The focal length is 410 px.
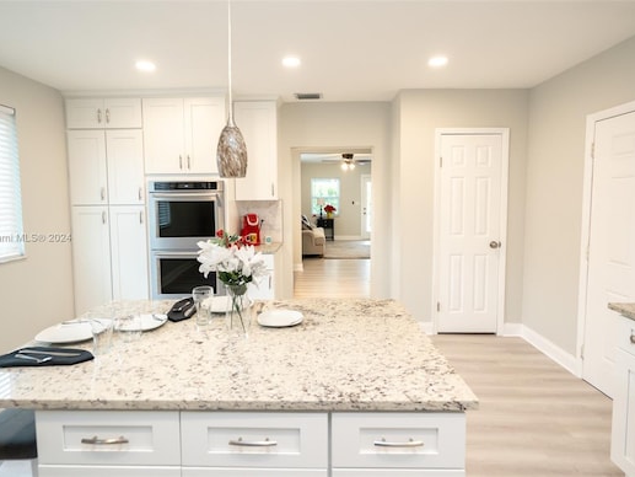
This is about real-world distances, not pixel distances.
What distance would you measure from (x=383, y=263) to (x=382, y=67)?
224 centimetres

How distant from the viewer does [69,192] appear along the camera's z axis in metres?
3.94

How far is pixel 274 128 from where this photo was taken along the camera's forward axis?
164 inches

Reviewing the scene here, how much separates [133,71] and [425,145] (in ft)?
8.76

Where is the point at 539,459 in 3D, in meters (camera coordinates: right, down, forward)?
(1.19, 1.18, 2.24)

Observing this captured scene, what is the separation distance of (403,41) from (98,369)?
2.59 meters

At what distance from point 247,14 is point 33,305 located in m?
2.98

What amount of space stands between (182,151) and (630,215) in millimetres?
3604

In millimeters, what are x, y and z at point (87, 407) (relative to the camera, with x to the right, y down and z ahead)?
(-651, 478, 1152)

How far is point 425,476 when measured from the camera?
1179 mm

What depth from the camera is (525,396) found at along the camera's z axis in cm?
293

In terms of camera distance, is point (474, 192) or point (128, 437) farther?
point (474, 192)

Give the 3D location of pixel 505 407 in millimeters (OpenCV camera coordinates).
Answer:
(1240, 1116, 2762)

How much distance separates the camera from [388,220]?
15.5 ft

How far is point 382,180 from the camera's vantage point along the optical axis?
472 cm

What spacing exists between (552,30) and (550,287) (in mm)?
2110

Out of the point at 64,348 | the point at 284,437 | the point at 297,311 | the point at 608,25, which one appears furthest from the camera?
the point at 608,25

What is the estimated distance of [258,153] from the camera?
4.21 metres

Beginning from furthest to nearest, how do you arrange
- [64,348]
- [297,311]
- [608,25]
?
[608,25] → [297,311] → [64,348]

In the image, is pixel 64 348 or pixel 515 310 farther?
pixel 515 310

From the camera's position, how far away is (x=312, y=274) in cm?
747

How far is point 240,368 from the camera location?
1.35 meters
